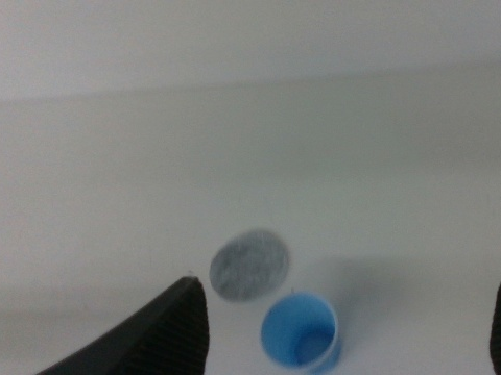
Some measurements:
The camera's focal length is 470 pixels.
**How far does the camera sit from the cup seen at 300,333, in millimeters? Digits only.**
465

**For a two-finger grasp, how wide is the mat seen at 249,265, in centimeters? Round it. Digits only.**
9

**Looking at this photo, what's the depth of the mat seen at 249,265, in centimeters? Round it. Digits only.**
54

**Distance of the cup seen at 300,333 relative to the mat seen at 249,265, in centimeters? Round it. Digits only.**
11

